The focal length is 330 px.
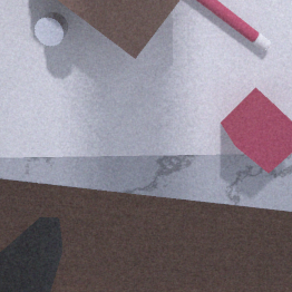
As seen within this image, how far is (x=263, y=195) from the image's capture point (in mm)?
365

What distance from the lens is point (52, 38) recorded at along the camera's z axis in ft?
0.788

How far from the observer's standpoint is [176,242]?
144.0cm

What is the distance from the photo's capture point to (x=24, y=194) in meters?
1.251

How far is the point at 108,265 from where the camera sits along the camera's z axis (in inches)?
58.05

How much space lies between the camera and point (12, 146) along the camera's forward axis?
0.310 metres

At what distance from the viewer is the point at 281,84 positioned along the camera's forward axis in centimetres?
29.9

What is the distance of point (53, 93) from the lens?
11.32 inches

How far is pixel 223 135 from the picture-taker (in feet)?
1.054
